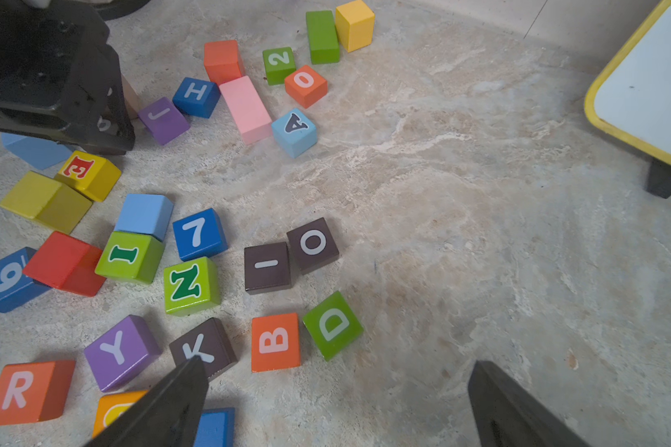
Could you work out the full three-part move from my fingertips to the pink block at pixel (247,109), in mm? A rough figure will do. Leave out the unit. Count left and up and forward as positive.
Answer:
83, 55, 203
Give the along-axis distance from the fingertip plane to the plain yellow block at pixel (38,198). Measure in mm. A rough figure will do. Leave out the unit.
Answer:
116
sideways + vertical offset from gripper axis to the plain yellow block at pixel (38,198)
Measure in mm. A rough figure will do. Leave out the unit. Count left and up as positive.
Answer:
212, 10
